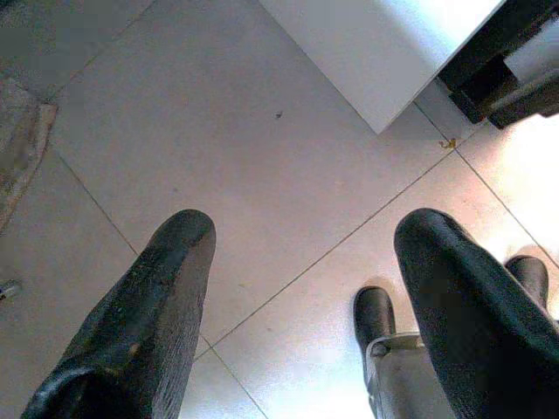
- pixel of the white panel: (383, 51)
